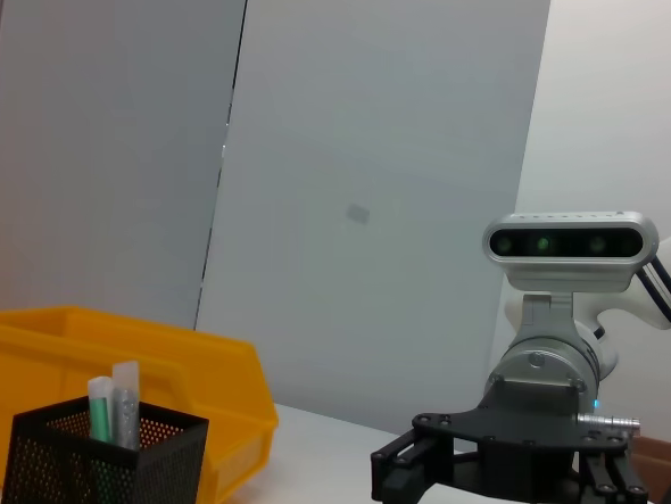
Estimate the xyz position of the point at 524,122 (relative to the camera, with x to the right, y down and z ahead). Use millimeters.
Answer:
(246, -169, 913)

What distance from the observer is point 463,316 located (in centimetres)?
92.3

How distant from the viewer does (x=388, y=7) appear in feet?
3.06

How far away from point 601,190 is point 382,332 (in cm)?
201.1

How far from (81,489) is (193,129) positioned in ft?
2.02

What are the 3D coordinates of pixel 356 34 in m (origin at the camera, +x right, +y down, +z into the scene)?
(0.028, -0.292, 0.937)

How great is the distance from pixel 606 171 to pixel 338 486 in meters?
2.34

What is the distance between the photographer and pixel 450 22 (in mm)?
922

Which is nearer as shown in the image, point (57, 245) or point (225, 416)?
point (225, 416)

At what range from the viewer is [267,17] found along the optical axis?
95.2 cm

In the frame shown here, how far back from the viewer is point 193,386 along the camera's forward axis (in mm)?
598

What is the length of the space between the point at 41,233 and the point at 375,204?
1.438ft

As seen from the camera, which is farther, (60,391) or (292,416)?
(292,416)

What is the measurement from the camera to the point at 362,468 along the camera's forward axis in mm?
698

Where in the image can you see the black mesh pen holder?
[96, 481]

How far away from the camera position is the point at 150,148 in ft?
2.61

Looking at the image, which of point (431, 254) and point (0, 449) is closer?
point (0, 449)

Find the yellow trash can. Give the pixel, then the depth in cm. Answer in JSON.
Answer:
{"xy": [198, 379], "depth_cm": 59.7}

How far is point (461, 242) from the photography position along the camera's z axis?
923 millimetres
